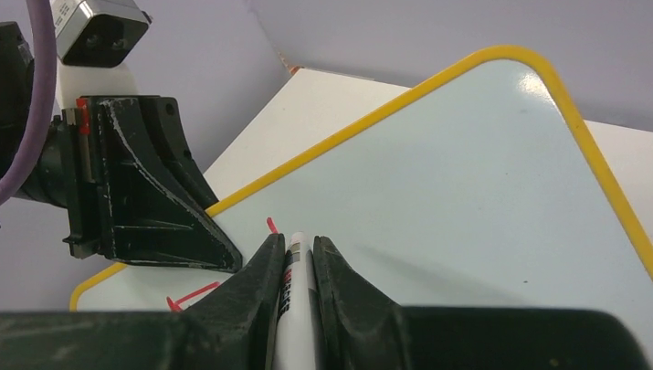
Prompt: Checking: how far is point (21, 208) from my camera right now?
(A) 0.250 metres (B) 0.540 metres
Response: B

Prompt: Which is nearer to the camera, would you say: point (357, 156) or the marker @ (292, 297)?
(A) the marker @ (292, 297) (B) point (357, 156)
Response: A

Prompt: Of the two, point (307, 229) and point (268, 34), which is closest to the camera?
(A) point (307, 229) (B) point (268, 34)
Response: A

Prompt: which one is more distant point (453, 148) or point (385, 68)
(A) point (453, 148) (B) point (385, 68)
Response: B

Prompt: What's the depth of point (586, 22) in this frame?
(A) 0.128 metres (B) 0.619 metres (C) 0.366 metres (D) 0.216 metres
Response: C

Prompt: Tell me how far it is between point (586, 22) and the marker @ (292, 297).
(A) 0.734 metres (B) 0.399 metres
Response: B

